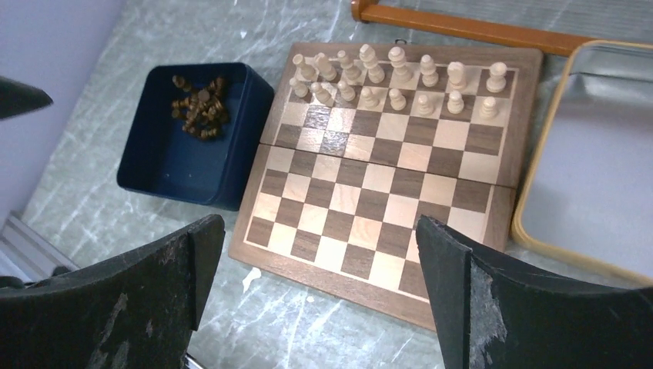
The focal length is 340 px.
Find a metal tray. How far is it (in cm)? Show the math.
Location: (584, 213)
Opposite edges: (582, 45), (582, 267)
Apparent size = 267 - 45 = 222 px
True size ≈ 18.8 cm
Depth = focal length × true size / apparent size = 340 × 18.8 / 222 = 28.8 cm
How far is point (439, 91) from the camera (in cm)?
35.2
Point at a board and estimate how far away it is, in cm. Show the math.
Location: (361, 167)
Opposite edges: (351, 300), (425, 45)
Apparent size = √((425 - 351)² + (300 - 45)²) = 266 px
True size ≈ 28.7 cm
Depth = focal length × true size / apparent size = 340 × 28.7 / 266 = 36.7 cm
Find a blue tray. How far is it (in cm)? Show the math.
Location: (182, 168)
Opposite edges: (175, 199), (217, 64)
Apparent size = √((217 - 175)² + (199 - 64)²) = 141 px
True size ≈ 20.1 cm
Depth = focal length × true size / apparent size = 340 × 20.1 / 141 = 48.5 cm
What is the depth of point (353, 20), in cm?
44.3
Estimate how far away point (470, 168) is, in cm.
32.2
